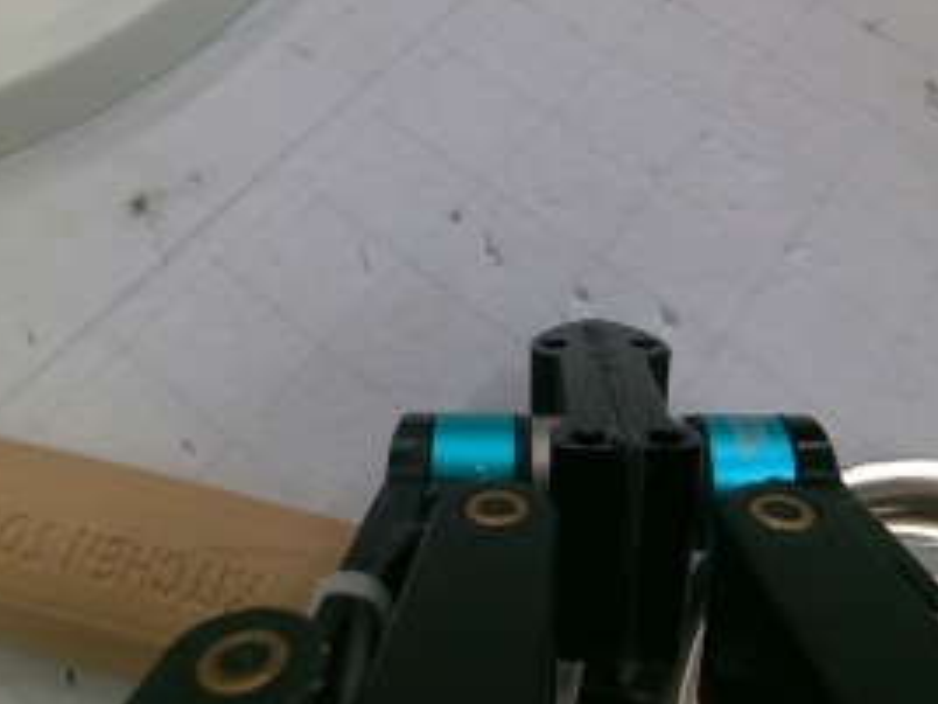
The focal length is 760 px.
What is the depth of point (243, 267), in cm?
11.9
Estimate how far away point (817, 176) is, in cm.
13.3
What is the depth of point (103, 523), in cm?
9.4
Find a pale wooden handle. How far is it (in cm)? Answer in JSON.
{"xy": [40, 544], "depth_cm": 9.3}
